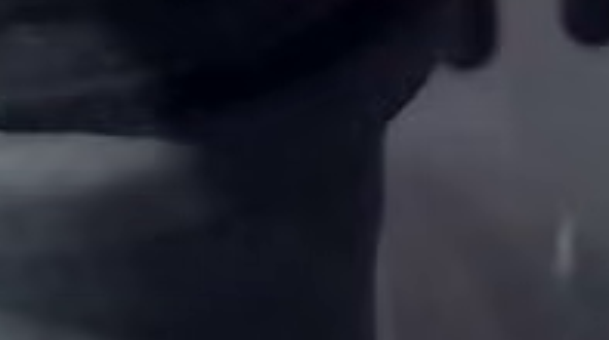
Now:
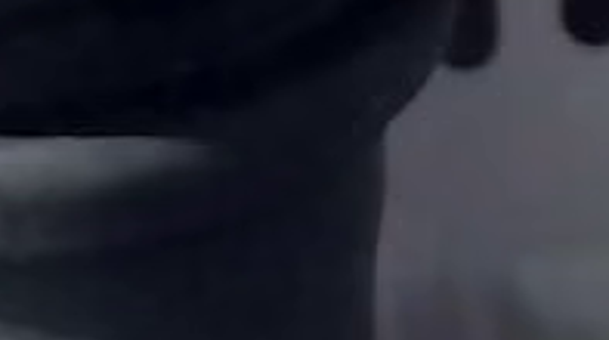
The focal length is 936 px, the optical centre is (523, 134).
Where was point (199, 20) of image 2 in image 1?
on the gripper
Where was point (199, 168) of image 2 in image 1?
on the gripper
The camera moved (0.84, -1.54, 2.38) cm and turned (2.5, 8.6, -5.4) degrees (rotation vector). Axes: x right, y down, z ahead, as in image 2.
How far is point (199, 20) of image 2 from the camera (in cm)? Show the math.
Same point in image 1: it moves with the camera, so can't triangulate
Depth ≈ 7.0 cm
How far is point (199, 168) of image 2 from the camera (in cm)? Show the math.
Same point in image 1: it moves with the camera, so can't triangulate
Depth ≈ 7.3 cm
